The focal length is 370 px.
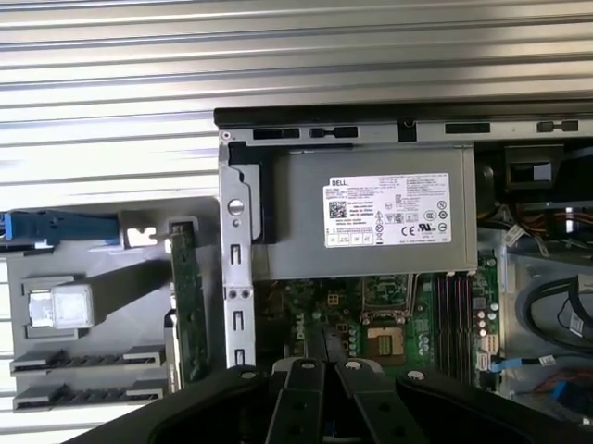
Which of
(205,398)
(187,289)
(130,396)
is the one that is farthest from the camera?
(130,396)

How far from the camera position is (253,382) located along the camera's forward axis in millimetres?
103

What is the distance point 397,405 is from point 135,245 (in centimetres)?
31.9

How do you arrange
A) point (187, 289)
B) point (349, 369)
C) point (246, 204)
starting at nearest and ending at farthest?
1. point (349, 369)
2. point (246, 204)
3. point (187, 289)

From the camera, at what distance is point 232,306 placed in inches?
8.17

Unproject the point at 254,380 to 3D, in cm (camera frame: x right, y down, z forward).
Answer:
(-1.2, 4.4, 10.4)

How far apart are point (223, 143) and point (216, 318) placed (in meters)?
0.222

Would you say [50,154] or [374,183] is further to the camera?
[50,154]

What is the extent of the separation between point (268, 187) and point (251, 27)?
9.65 inches

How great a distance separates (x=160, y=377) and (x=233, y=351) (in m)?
0.212

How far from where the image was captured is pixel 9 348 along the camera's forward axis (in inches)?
14.85

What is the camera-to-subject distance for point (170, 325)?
0.305m

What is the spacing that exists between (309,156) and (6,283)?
0.361 m

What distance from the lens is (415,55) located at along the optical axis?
37.3cm

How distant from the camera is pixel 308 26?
373 millimetres

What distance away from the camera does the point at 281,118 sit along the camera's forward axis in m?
0.211

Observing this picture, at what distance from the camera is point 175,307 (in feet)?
0.978

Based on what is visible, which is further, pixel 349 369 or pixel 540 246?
pixel 540 246

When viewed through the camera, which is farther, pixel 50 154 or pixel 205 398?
pixel 50 154

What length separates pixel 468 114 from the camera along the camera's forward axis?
212 millimetres

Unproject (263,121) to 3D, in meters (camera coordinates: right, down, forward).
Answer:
(-0.019, -0.060, 0.211)

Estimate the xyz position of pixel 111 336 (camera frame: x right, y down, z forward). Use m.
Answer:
(-0.189, 0.113, 0.371)

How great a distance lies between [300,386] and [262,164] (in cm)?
13.7
